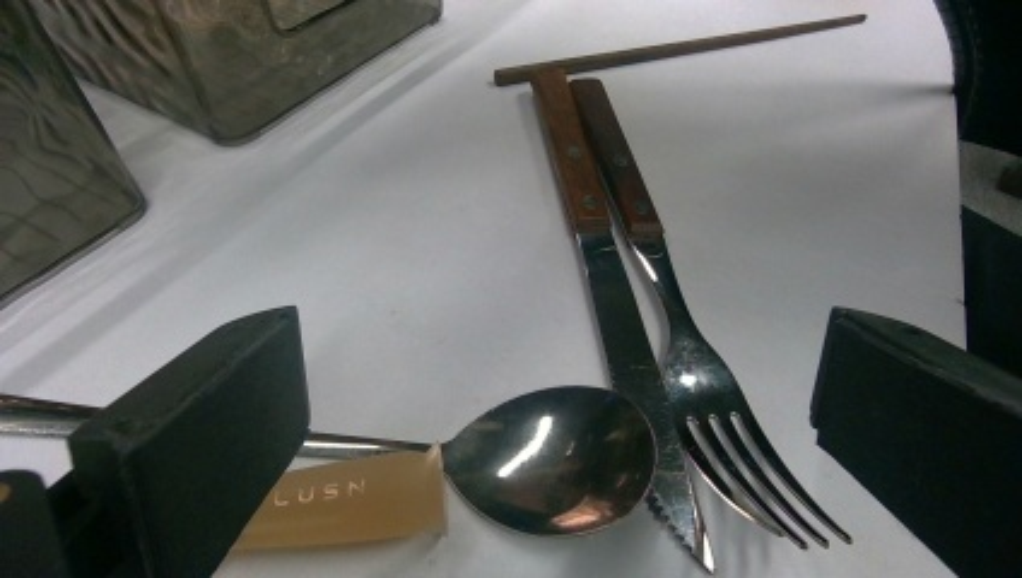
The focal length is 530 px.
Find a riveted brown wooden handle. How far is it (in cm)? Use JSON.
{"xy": [570, 152], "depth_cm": 20.1}
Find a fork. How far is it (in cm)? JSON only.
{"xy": [726, 441], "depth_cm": 13.7}
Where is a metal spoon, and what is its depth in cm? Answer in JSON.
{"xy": [550, 461], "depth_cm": 12.4}
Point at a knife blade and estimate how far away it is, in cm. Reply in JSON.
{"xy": [632, 367], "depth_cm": 14.9}
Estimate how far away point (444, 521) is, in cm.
11.5
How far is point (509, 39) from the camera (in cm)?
27.9
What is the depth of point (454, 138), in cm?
22.0
